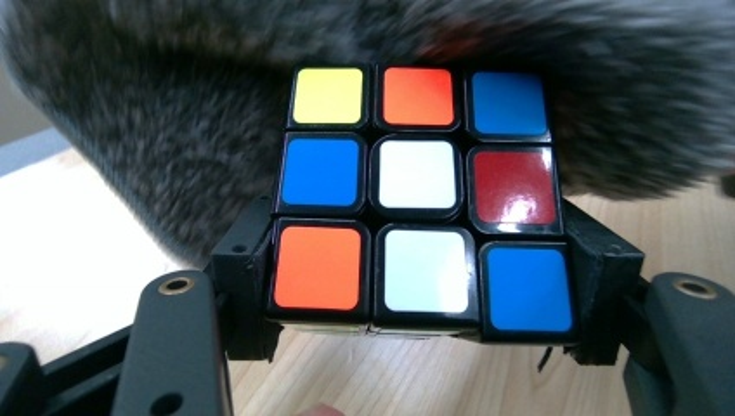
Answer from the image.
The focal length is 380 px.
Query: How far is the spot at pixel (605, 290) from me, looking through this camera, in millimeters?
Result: Looks like 70 millimeters.
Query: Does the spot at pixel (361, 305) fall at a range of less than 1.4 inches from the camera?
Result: Nope.
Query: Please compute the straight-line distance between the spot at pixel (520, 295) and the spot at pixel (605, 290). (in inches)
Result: Looks like 0.6 inches.
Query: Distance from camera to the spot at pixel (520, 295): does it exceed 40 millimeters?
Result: Yep.
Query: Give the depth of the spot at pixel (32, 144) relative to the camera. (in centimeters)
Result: Roughly 124.5 centimeters.
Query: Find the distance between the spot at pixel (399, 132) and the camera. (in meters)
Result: Depth: 0.085 meters.
